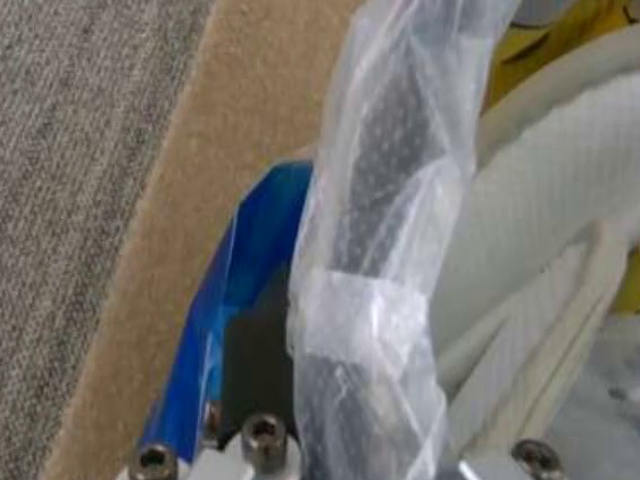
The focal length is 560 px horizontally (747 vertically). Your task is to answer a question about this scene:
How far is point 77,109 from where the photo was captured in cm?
40.5

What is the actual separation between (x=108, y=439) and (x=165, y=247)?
109mm

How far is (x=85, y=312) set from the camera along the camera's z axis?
1.183 feet

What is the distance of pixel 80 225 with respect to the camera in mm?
378

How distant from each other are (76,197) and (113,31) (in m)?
0.113

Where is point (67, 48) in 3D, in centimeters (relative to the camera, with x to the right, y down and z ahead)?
(-19.3, -11.0, 41.6)

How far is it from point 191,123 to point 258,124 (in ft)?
0.177

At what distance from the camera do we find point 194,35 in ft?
1.513

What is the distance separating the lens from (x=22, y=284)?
351 millimetres

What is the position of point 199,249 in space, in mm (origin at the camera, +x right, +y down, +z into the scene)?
(-88, 5, 399)

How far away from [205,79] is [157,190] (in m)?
0.085

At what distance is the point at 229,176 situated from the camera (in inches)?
16.72

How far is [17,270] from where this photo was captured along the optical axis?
353mm

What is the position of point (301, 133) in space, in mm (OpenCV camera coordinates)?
(-16, -64, 460)

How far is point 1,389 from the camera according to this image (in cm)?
32.6

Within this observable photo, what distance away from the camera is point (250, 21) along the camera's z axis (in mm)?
476
